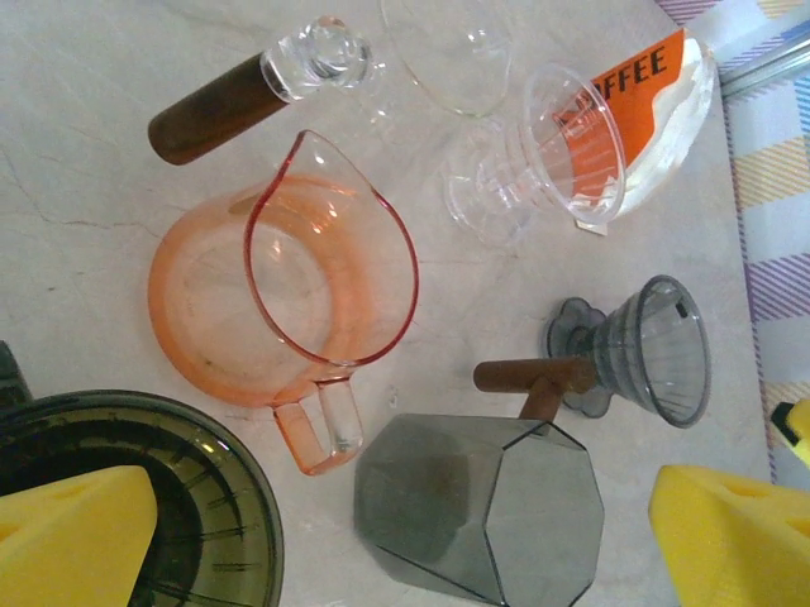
[request] To touch the olive dripper at column 190, row 506, would the camera have to travel farther than the pack at column 652, row 96 is from it?
[reply] no
[request] A rangefinder aimed at the pack at column 652, row 96 accidentally measured the olive dripper at column 190, row 506 instead. Is the resulting reading for the pack at column 652, row 96 too low or too high?
[reply] too low
[request] If a marble started at the olive dripper at column 190, row 506 and rolled straight toward the left edge of the photo, would it cross the photo's centre line?
[reply] no
[request] Does the pack at column 652, row 96 sit sideways between the olive dripper at column 190, row 506 and the image's left edge?
[reply] no
